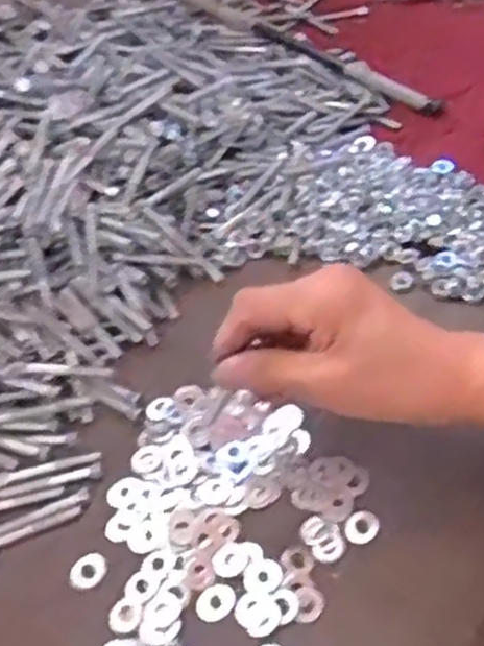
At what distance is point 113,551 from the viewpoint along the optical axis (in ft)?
1.354

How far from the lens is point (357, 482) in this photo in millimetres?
417

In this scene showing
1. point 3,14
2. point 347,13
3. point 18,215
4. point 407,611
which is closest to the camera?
point 407,611

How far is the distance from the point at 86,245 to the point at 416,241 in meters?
0.216

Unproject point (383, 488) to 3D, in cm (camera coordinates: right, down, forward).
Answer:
(8.0, 9.2, 41.4)

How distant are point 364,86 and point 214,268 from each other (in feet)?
0.741

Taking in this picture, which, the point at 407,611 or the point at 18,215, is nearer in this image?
the point at 407,611

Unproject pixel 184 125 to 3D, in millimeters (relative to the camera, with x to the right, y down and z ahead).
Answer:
(-39, -139, 532)

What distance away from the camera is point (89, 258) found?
493 mm

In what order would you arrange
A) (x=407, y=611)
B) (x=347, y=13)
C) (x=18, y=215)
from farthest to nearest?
(x=347, y=13) > (x=18, y=215) > (x=407, y=611)

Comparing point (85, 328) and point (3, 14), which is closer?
point (85, 328)

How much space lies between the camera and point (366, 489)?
41.4cm

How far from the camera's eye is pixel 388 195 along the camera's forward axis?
1.677 ft

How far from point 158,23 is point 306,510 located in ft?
1.431

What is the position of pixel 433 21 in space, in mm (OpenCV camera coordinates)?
(183, -287, 689)

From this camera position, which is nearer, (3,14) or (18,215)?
(18,215)

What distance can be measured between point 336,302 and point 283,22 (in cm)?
44.2

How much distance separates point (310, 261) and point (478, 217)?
0.122 meters

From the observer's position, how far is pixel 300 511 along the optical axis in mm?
413

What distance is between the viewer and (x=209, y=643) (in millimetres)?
375

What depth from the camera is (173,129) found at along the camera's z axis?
51.6cm

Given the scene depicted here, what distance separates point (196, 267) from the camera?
20.27 inches

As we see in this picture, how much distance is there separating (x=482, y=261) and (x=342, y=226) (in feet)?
0.322
